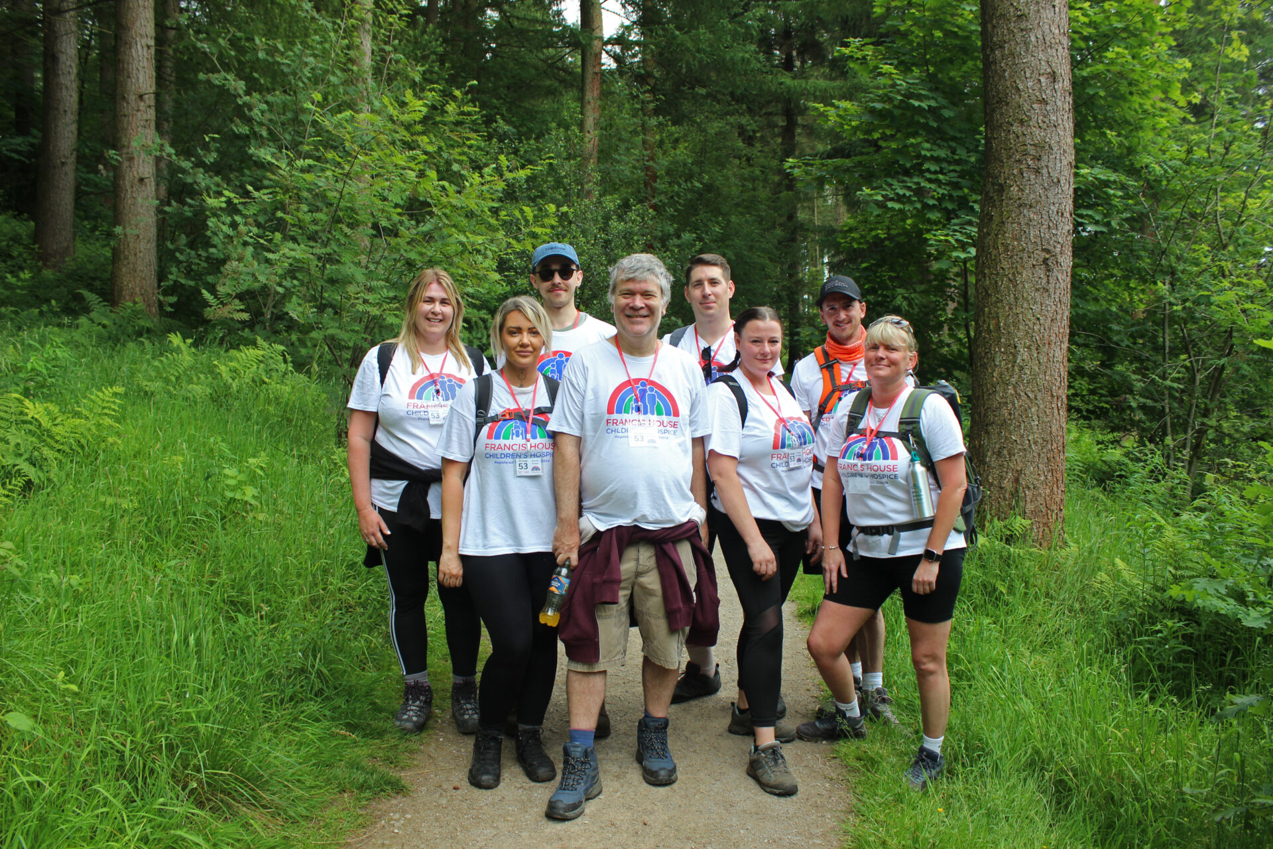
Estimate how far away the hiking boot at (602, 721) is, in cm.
388.3
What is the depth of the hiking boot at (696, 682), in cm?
443.0
